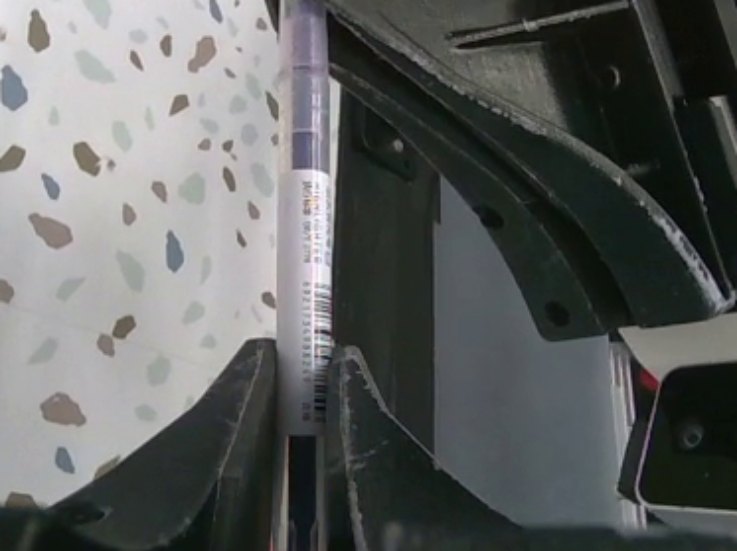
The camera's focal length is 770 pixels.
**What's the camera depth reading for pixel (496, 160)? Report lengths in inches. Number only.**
7.2

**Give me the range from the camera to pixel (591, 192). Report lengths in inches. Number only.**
7.0

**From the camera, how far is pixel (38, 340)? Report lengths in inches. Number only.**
11.8

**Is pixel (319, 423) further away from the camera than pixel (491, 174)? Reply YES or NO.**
NO

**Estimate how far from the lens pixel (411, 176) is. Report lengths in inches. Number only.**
22.1

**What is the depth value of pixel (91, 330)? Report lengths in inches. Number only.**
12.6

